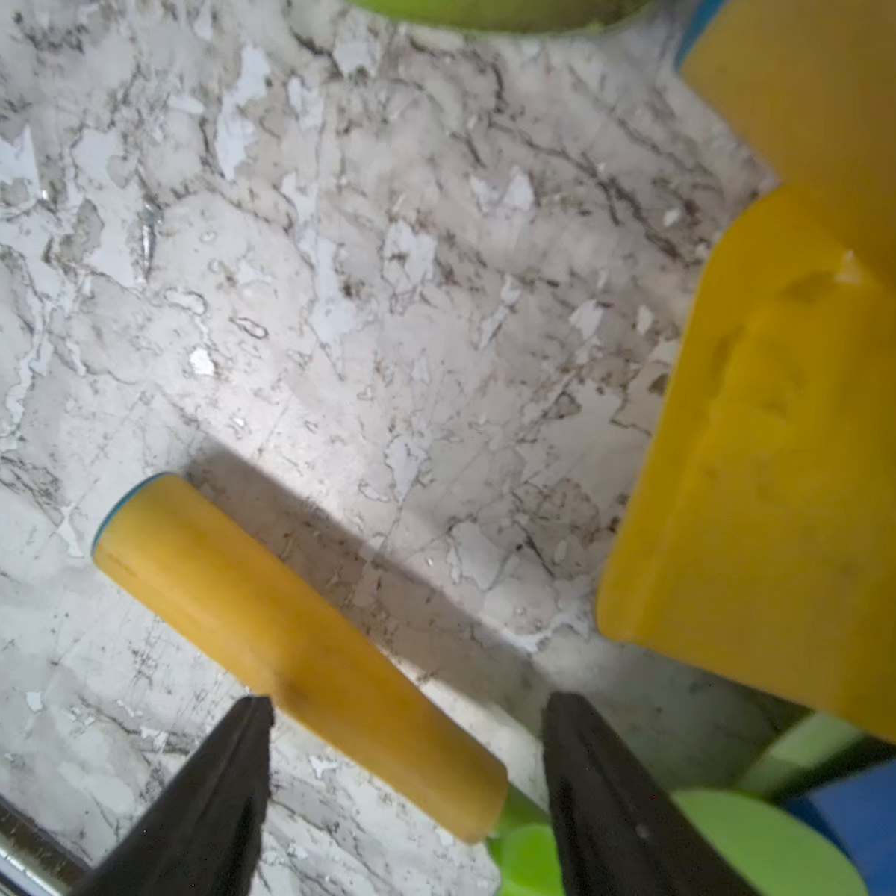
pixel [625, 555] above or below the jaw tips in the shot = above
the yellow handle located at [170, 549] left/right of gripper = left
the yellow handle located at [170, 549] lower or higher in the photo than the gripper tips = higher
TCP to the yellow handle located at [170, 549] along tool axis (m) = 0.024
